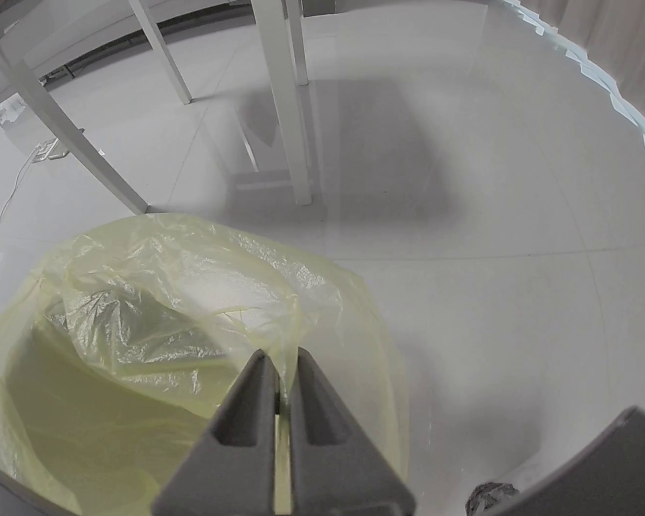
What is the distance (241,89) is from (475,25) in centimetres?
100.0

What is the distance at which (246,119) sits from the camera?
510mm

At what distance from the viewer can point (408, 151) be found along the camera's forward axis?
44.9 cm

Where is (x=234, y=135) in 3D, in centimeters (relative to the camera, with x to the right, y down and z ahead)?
(-18.9, -26.6, 49.1)

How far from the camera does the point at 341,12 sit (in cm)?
75.8

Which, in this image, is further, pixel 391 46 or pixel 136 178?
pixel 391 46

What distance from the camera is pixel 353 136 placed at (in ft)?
1.541

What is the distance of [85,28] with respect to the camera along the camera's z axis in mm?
548

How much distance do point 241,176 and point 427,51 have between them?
686 millimetres

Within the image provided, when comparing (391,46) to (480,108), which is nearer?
(480,108)

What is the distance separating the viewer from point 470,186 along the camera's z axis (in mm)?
416

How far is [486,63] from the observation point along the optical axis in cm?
58.0

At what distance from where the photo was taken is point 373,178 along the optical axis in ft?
1.408

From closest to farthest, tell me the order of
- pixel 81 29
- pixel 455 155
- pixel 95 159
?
pixel 95 159, pixel 455 155, pixel 81 29

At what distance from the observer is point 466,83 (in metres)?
0.534

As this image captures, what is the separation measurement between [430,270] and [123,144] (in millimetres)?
776

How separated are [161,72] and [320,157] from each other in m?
0.789

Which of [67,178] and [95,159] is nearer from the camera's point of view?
[95,159]

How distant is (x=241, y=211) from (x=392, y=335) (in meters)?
0.301

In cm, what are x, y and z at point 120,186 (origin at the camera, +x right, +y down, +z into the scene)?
(-35.5, -11.7, 35.2)

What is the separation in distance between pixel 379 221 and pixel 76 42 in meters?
1.606

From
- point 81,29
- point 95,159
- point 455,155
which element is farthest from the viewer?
point 81,29

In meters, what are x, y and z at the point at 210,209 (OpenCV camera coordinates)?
(-0.198, -0.083, 0.419)
